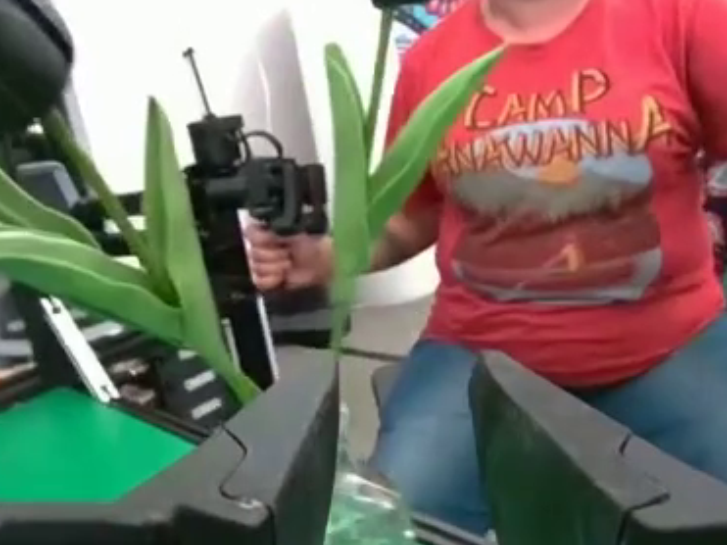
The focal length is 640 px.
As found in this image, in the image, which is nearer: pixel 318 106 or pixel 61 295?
pixel 61 295

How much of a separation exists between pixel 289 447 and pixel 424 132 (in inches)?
7.12

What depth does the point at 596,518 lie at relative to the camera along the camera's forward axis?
0.220ft

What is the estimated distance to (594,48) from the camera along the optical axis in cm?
67.4

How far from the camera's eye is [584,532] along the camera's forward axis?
70mm

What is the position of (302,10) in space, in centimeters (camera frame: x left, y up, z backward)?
(32.3, 138.5, -332.7)

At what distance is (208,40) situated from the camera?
10.586 ft

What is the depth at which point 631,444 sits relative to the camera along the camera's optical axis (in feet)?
0.23

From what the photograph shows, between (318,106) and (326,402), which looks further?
(318,106)

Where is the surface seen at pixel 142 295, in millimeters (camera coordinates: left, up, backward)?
(68, -7, -193)

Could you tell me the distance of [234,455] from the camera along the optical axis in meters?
0.07

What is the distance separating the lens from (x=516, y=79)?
69.6 cm

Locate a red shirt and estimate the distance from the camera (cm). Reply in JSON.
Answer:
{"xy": [581, 181], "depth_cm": 69.2}

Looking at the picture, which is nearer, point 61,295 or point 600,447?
point 600,447

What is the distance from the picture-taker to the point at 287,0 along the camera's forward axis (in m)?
3.36

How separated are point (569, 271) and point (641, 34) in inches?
10.40

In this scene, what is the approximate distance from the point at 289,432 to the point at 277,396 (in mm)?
10

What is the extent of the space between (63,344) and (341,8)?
2.82 m
